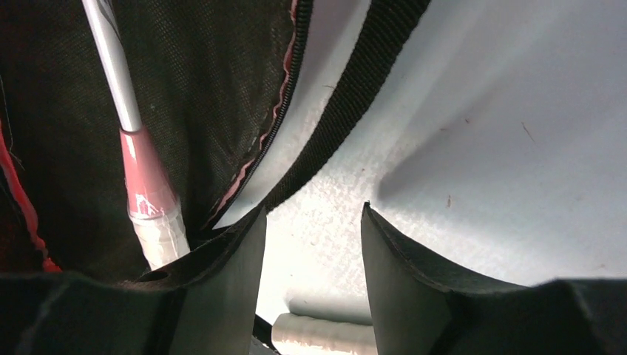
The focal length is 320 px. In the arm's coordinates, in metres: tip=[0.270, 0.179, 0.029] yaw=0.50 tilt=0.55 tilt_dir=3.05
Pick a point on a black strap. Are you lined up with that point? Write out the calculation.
Black strap: pixel (392, 16)
Going straight down, the gripper lands at: (330, 191)
Offset right in the image ~ 0.023 m
Offset up in the image ~ 0.084 m
Image right, in the arm's axes = (cos(yaw), sin(yaw)) = (cos(0.50), sin(0.50)) = (0.878, 0.479)
Image up, in the arm's axes = (-sin(yaw), cos(yaw)) = (-0.479, 0.878)
Move = offset right * image right + offset up * image up = 0.023 * (0.878, 0.479) + 0.084 * (-0.479, 0.878) = (-0.020, 0.085) m
New position = tip + move = (0.270, 0.179) + (-0.020, 0.085) = (0.250, 0.264) m
Distance to move = sqrt((-0.020)**2 + 0.085**2) = 0.087 m
Lined up (within 0.02 m)? 0.087 >= 0.02, so no
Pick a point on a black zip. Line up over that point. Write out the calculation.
Black zip: pixel (305, 20)
Going straight down, the gripper lands at: (330, 191)
Offset right in the image ~ -0.010 m
Offset up in the image ~ 0.080 m
Image right, in the arm's axes = (cos(yaw), sin(yaw)) = (cos(0.50), sin(0.50)) = (0.878, 0.479)
Image up, in the arm's axes = (-sin(yaw), cos(yaw)) = (-0.479, 0.878)
Move = offset right * image right + offset up * image up = -0.010 * (0.878, 0.479) + 0.080 * (-0.479, 0.878) = (-0.047, 0.065) m
New position = tip + move = (0.270, 0.179) + (-0.047, 0.065) = (0.223, 0.244) m
Distance to move = sqrt((-0.047)**2 + 0.065**2) = 0.080 m
Lined up already (within 0.02 m)? 0.080 >= 0.02, so no
